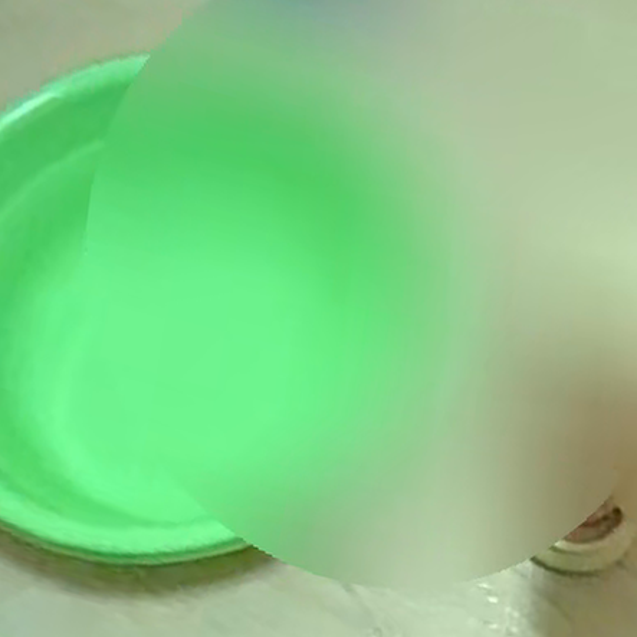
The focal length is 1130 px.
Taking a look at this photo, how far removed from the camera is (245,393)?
102.8 cm

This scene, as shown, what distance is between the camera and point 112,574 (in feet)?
2.679

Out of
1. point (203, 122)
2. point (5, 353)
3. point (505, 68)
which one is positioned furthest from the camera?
point (505, 68)

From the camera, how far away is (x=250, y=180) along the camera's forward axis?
99.8cm

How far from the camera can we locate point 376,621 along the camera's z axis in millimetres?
813

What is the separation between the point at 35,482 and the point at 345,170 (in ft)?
1.385

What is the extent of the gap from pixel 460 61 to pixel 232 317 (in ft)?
1.042

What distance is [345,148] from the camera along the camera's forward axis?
3.432ft

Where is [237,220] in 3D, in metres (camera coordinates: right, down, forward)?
(-0.070, -0.085, 1.001)

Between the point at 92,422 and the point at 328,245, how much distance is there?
28.0 cm

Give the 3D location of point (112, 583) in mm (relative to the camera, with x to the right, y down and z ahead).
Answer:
(-148, 191, 815)

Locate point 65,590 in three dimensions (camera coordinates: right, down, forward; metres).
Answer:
(-0.180, 0.193, 0.804)

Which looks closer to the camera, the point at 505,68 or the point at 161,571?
the point at 161,571

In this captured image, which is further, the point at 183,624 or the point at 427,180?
the point at 427,180

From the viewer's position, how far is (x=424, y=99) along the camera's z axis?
3.482 ft

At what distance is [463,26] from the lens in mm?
1050

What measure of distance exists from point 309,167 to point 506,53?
224mm

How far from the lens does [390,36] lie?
1026 millimetres

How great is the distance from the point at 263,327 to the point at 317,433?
0.117m

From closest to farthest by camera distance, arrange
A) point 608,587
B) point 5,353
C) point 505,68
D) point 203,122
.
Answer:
point 608,587 < point 5,353 < point 203,122 < point 505,68

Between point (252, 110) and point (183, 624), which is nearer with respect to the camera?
point (183, 624)

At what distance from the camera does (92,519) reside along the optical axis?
0.815 metres

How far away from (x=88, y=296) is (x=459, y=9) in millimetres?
427
